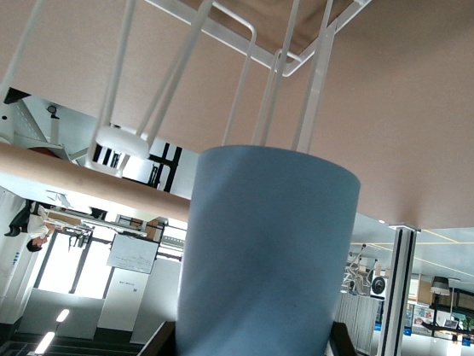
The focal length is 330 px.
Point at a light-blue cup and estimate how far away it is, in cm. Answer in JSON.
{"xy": [271, 213], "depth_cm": 11.4}
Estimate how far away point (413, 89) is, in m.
0.301
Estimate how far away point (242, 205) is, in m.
0.115
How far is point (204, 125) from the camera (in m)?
0.471
